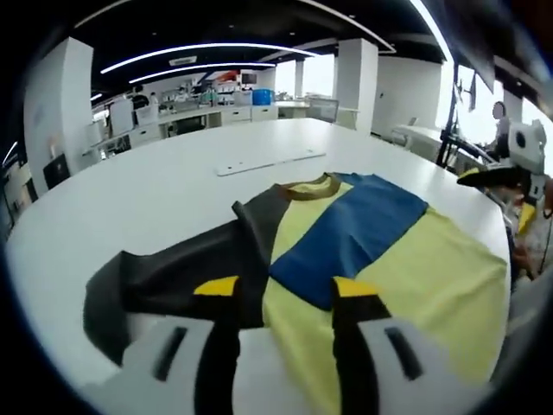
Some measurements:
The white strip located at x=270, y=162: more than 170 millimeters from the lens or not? yep
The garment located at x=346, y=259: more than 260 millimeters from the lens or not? nope
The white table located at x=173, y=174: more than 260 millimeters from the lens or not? yep
